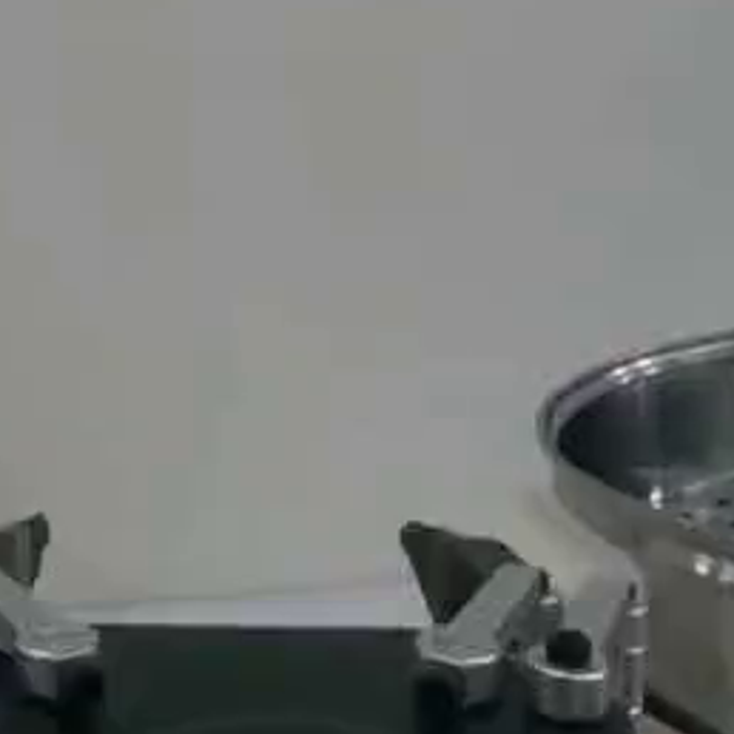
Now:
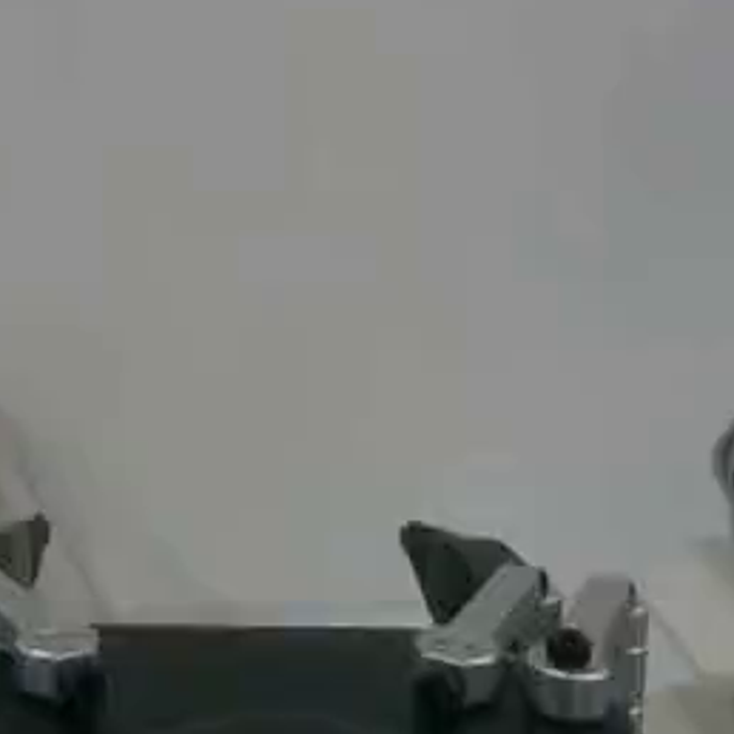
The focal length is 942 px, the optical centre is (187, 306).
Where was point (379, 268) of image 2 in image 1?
[268, 260]
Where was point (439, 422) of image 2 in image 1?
[330, 407]
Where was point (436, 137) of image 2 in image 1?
[318, 134]
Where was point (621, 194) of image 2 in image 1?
[491, 184]
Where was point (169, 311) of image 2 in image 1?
[68, 307]
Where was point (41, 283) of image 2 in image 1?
out of view
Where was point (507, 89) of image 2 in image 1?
[382, 86]
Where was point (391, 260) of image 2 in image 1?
[279, 252]
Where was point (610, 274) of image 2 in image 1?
[483, 260]
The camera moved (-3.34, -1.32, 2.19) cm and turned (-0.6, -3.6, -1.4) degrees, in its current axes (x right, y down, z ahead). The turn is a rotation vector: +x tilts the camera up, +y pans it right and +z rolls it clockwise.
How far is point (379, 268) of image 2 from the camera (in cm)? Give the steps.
In image 1: (268, 260)
Lens distortion: small
Corrected for the turn = (268, 260) rotated by (0.6, 3.6, 1.4) degrees = (329, 252)
Disparity in x = 329 − 379 = -50 px
Pixels from centre = 329 − 187 = 142 px
Depth = (focal length × move right − pixels from centre × move ahead) ÷ disparity = (942 × (-3.34) − 142 × 2.19) ÷ (-50) = (-3146.28 − 310.98) ÷ (-50) = -3457.26 ÷ (-50) = 69.1 cm
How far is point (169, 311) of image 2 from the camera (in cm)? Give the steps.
In image 1: (68, 307)
Lens distortion: small
Corrected for the turn = (68, 307) rotated by (0.6, 3.6, 1.4) degrees = (128, 295)
Disparity in x = 128 − 169 = -41 px
Pixels from centre = 128 − 187 = -59 px
Depth = (focal length × move right − pixels from centre × move ahead) ÷ disparity = (942 × (-3.34) − (-59) × 2.19) ÷ (-41) = (-3146.28 − (-129.21)) ÷ (-41) = -3017.07 ÷ (-41) = 73.6 cm
